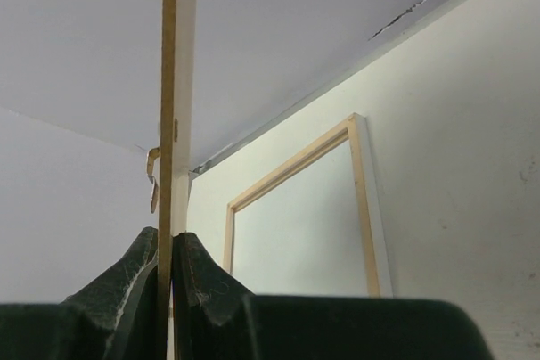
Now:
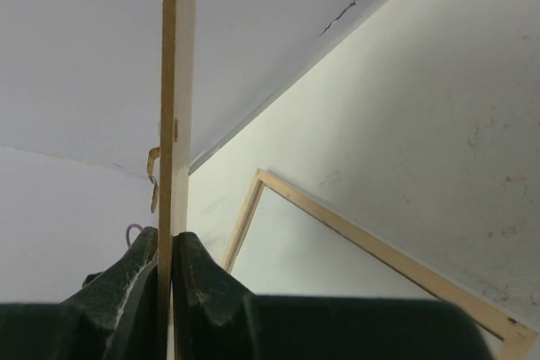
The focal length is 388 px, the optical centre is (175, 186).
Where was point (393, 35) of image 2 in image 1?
[450, 50]
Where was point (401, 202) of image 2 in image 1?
[436, 227]
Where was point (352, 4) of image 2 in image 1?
[408, 11]
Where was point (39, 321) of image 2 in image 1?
on the gripper
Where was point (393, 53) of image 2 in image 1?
[447, 69]
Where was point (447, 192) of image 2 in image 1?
[489, 225]
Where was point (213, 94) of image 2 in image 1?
[248, 89]
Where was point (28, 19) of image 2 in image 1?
out of view
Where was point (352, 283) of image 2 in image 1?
hidden
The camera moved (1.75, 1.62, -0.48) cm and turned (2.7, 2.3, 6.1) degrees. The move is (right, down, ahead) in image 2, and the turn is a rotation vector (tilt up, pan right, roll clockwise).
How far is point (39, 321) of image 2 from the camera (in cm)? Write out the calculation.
Same point in image 1: it moves with the camera, so can't triangulate
Depth by eye ≈ 3.5 cm
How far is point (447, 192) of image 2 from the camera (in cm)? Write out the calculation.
Same point in image 1: (489, 225)
Lens distortion: too large to triangulate
Depth by eye ≈ 36.4 cm
